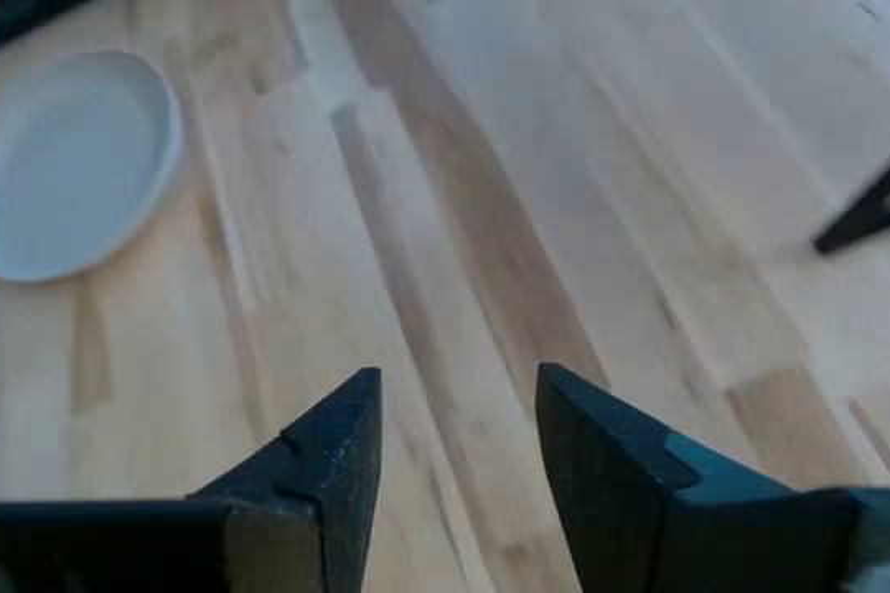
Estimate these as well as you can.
Which direction along each gripper axis, and how far, to get the fingertips on the pale plate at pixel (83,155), in centimetres? Positive means right and down and forward. Answer: [-25.7, -1.5, +31.6]
